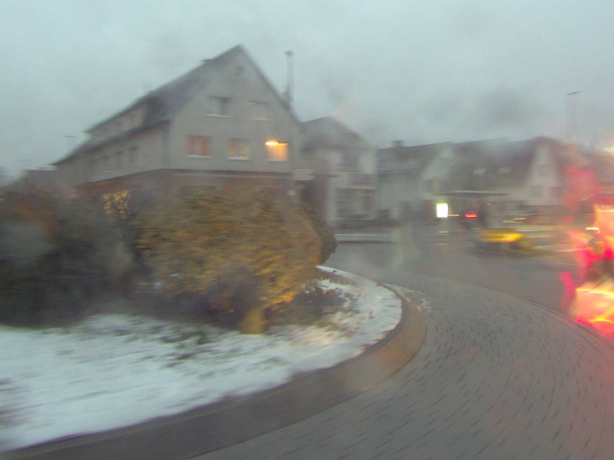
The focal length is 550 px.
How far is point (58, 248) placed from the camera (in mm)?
5748

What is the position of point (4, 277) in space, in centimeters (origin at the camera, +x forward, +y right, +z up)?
(527, -297, -45)

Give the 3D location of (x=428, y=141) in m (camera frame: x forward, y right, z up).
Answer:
(56.29, 12.27, 8.71)

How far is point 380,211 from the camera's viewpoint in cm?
4726

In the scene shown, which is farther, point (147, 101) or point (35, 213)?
point (147, 101)

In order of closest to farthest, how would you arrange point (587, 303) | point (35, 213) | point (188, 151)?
point (35, 213) → point (587, 303) → point (188, 151)

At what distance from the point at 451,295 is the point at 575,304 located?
184cm

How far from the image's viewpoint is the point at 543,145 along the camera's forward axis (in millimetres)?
67127

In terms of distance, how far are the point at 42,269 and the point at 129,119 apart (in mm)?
40075

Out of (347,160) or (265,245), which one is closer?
(265,245)

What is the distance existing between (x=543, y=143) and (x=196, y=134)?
4699 cm

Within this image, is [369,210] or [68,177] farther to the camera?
[68,177]

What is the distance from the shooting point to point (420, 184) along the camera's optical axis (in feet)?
175

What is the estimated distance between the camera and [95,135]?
51328mm

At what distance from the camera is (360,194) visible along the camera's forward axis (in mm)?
46324

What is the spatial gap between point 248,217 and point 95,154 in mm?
49155

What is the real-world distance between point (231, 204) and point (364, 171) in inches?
1627

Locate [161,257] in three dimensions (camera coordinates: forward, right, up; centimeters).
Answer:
(589, -158, -28)

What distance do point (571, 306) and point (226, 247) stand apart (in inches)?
225

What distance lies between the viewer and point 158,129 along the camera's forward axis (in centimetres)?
3724

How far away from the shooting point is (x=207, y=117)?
36.9 m

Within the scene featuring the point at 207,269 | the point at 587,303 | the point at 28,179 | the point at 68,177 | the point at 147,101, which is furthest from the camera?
the point at 68,177

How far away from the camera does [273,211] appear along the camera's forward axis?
5.97m
